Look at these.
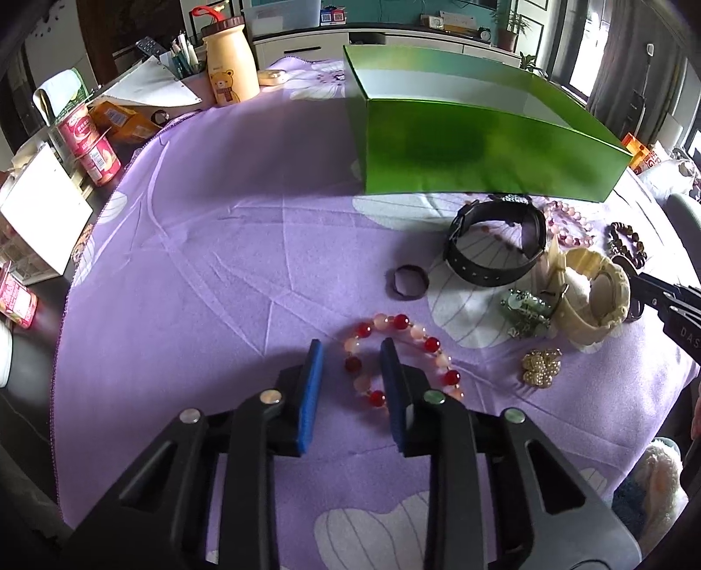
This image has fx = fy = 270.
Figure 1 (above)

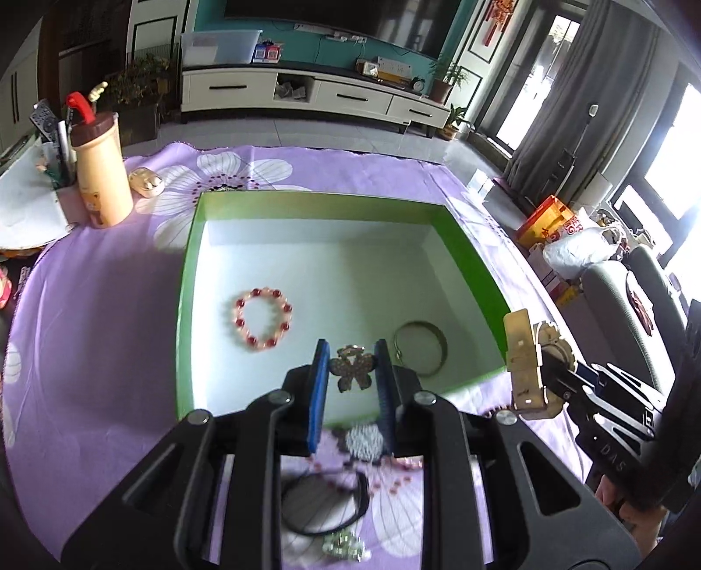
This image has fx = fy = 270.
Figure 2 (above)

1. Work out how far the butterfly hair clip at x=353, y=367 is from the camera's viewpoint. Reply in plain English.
From the lens, the butterfly hair clip at x=353, y=367 is about 11.3 cm away.
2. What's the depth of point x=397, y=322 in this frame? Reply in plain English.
The depth of point x=397, y=322 is 27.7 cm.
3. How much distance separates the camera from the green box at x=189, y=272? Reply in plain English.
Judging by eye, the green box at x=189, y=272 is 17.8 cm from the camera.
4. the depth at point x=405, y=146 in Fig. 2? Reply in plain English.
In camera coordinates, point x=405, y=146 in Fig. 2 has a depth of 184.0 cm.
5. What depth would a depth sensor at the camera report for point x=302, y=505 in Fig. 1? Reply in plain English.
Relative to the camera, point x=302, y=505 in Fig. 1 sits at a depth of 8.9 cm.
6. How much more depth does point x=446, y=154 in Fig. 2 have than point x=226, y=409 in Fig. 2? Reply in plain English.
The range offset of point x=446, y=154 in Fig. 2 beyond point x=226, y=409 in Fig. 2 is 185.9 cm.
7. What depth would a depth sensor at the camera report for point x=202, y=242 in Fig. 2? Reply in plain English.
Point x=202, y=242 in Fig. 2 lies at roughly 22.9 cm from the camera.
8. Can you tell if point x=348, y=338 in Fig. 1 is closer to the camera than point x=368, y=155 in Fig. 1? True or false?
true
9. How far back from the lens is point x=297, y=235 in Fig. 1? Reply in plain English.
Judging by eye, point x=297, y=235 in Fig. 1 is 16.9 cm from the camera.
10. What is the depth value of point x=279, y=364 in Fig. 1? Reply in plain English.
Looking through the camera, point x=279, y=364 in Fig. 1 is about 12.7 cm away.
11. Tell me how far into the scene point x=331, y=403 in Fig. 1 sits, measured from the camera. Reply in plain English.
The range from the camera to point x=331, y=403 in Fig. 1 is 11.7 cm.
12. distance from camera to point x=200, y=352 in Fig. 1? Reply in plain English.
The z-distance from the camera to point x=200, y=352 in Fig. 1 is 12.9 cm.
